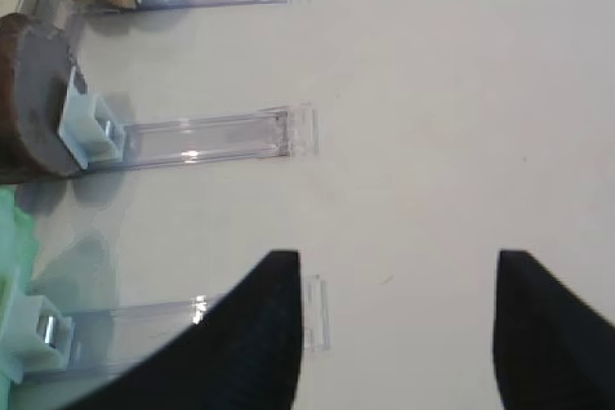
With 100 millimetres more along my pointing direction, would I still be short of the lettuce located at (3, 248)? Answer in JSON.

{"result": true}

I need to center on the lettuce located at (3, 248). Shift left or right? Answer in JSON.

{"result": "left"}

